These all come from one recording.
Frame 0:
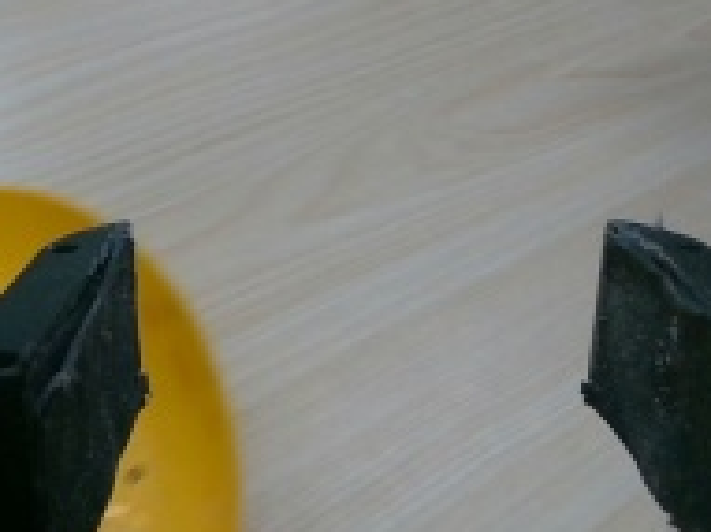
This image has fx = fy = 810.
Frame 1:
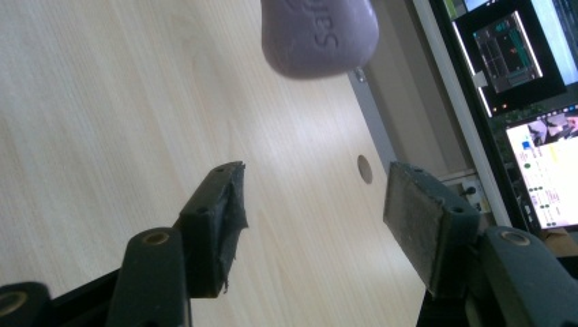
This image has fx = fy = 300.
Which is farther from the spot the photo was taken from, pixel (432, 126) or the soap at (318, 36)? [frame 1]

pixel (432, 126)

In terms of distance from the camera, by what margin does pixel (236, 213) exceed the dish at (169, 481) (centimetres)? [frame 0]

10.2 cm

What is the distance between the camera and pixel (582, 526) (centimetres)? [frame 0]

22.5 cm

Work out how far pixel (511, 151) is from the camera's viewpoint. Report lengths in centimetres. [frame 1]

115.5 cm

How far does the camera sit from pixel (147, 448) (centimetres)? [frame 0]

18.9 cm

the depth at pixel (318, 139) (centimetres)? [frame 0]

31.9 cm

